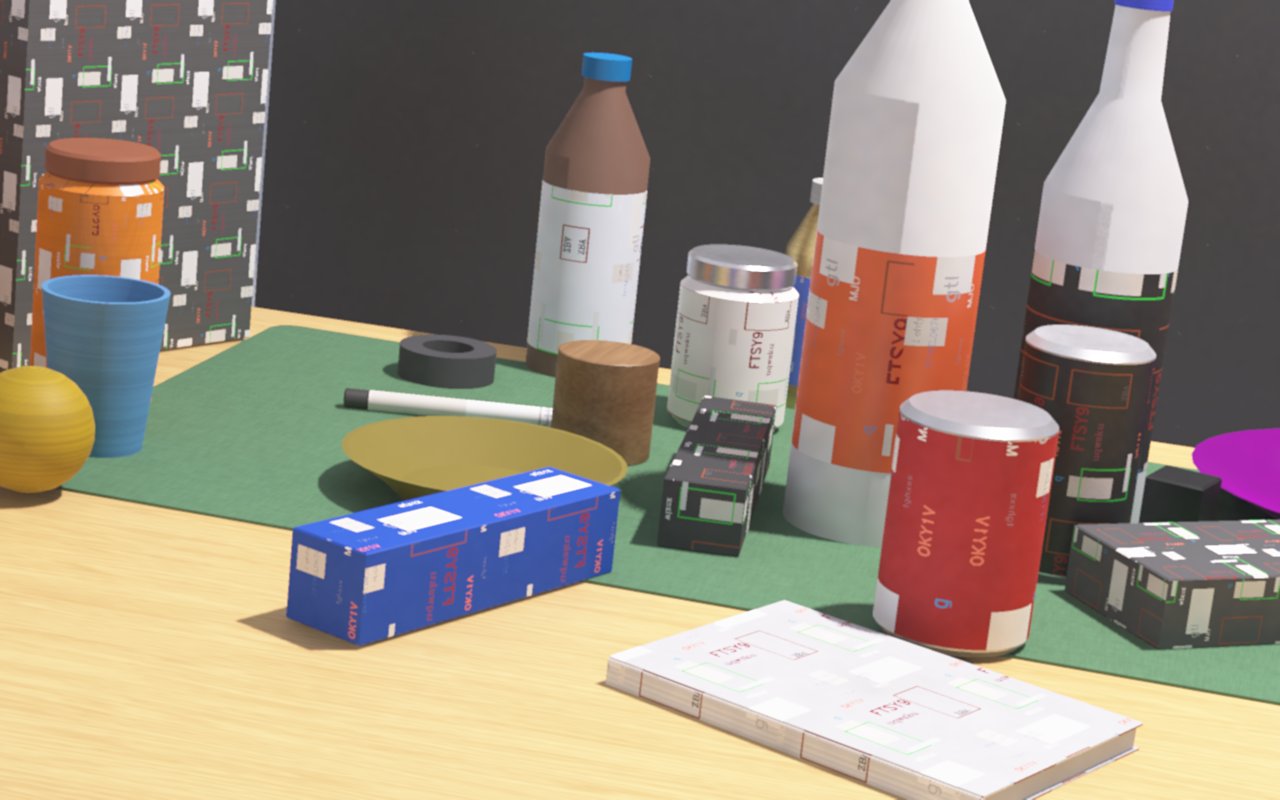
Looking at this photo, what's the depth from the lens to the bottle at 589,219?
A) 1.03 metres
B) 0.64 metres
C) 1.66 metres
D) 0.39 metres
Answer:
C)
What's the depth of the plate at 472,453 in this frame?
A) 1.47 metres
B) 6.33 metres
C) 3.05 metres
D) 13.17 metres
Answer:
A)
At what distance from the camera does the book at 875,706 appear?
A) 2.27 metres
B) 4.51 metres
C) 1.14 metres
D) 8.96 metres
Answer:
C)
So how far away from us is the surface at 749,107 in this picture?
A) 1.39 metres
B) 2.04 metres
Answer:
B)
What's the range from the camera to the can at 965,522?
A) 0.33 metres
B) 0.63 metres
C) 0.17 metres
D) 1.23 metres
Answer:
D)
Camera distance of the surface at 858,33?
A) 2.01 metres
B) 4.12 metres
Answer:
A)
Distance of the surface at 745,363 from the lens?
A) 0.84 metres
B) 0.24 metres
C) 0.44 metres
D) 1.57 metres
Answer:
D)
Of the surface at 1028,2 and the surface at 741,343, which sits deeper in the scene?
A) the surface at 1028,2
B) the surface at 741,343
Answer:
A)
